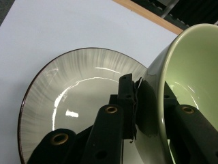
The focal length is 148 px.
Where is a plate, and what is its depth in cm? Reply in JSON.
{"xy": [74, 92], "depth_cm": 16.7}
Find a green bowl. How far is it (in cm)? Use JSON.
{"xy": [214, 78], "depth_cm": 17.2}
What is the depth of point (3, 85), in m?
0.140
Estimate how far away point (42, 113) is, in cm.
13.2
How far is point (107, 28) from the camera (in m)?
0.272
